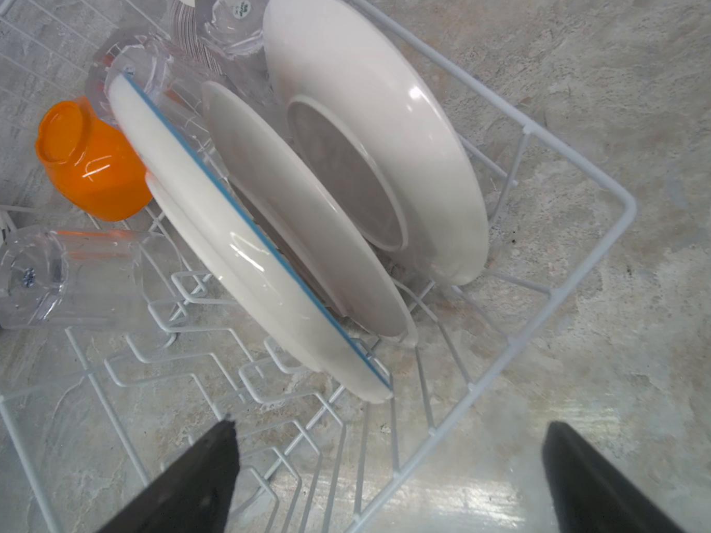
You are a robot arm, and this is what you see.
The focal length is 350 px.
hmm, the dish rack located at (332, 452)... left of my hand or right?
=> left
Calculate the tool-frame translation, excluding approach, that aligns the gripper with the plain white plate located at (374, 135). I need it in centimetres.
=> left by 0.5 centimetres, up by 6.1 centimetres
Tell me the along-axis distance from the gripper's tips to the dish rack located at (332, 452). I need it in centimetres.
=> roughly 11.5 centimetres
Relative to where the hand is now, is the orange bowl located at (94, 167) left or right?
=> left
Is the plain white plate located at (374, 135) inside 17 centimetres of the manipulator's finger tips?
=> yes
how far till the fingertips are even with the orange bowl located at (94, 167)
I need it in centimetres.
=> roughly 18.9 centimetres
